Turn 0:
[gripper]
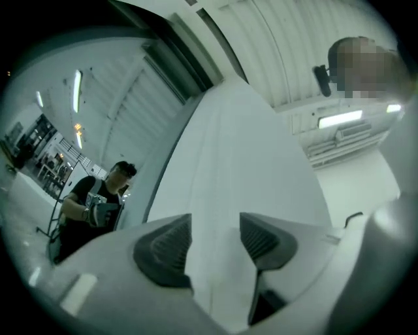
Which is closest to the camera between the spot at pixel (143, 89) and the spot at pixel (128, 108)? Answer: spot at pixel (143, 89)
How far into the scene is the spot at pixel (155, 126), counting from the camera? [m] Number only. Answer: 1.741
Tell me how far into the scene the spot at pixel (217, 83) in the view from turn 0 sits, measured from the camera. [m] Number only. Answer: 0.836
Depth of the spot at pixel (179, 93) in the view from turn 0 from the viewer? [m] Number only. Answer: 0.869
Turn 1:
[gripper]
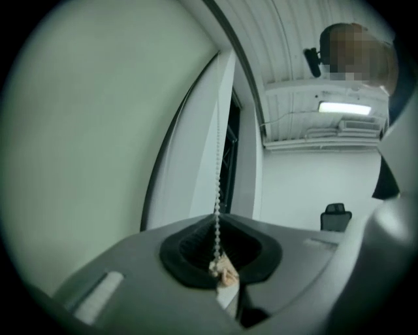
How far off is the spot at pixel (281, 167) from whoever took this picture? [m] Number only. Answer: 2.076
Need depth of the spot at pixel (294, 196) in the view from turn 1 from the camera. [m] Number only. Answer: 1.748
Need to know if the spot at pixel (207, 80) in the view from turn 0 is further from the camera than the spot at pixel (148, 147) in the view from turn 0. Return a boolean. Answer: False
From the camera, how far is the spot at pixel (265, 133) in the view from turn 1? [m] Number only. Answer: 2.028
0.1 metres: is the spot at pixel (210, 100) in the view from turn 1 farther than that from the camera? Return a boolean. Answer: True
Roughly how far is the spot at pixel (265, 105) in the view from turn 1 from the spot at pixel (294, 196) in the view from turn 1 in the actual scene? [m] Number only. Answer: 1.944
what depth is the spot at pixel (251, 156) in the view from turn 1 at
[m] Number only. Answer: 1.006
